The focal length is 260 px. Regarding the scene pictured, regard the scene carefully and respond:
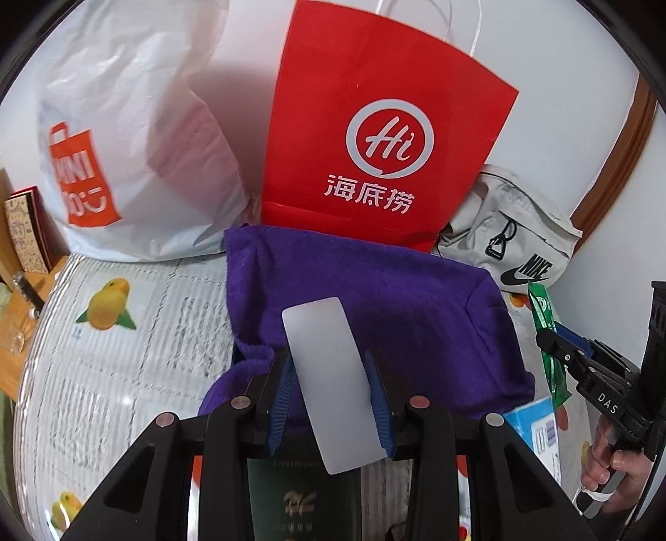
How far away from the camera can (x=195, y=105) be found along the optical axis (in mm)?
141

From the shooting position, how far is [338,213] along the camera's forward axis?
277 mm

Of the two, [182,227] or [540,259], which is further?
[540,259]

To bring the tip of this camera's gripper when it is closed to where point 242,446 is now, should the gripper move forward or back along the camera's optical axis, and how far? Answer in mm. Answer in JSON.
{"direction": "back", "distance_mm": 71}

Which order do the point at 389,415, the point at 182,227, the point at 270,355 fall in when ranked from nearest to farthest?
1. the point at 389,415
2. the point at 270,355
3. the point at 182,227

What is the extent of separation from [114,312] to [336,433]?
0.244 metres

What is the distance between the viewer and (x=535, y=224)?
28.4cm

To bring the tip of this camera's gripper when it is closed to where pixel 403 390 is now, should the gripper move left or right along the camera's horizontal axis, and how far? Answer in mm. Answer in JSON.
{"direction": "right", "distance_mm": 26}

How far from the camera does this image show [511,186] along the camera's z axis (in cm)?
25.9

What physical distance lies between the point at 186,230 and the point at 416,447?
24.7cm

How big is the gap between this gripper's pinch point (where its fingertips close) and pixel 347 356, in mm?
17

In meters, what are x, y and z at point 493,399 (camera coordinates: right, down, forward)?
(0.195, 0.131, 0.237)

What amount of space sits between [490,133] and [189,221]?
12.35 inches

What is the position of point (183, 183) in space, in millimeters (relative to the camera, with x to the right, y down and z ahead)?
(-118, -86, 170)

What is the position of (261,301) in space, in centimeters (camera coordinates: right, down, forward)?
(-6.3, 1.2, 23.3)

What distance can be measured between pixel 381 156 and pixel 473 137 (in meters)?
0.101

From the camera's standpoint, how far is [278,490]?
0.357 ft

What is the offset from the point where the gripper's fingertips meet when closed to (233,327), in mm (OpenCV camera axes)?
(-73, -5, 55)

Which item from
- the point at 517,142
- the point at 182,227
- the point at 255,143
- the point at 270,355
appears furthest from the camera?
the point at 517,142

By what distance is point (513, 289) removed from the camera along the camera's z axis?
365 mm

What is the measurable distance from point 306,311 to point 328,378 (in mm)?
37

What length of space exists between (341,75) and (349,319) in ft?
0.766

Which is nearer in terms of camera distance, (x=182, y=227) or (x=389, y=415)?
(x=389, y=415)

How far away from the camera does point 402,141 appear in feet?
0.674

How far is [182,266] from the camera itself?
9.76 inches

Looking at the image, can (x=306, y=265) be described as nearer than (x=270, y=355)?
No

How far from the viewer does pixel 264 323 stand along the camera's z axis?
0.224 metres
